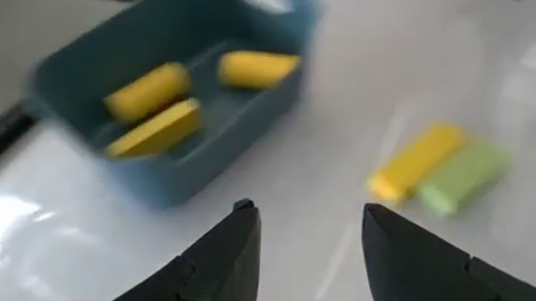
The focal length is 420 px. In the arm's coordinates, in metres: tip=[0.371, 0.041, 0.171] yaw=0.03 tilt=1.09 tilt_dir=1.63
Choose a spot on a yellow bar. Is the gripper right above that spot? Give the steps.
Yellow bar: pixel (395, 180)
Going straight down, the gripper lands: below the image
Gap right in the image ≈ 0.066 m
Gap up in the image ≈ 0.123 m
Image right, in the arm's axes = (cos(yaw), sin(yaw)) = (cos(0.03), sin(0.03)) = (1.000, 0.030)
Image up, in the arm's axes = (-sin(yaw), cos(yaw)) = (-0.030, 1.000)
Move = gap right · image right + gap up · image up = 0.066 · (1.000, 0.030) + 0.123 · (-0.030, 1.000) = (0.062, 0.125) m
New position = tip + move = (0.371, 0.041) + (0.062, 0.125) = (0.433, 0.166) m
Length of the move = √(0.062² + 0.125²) = 0.140 m
Lined up (within 0.02 m)? 0.140 ≥ 0.02, so no
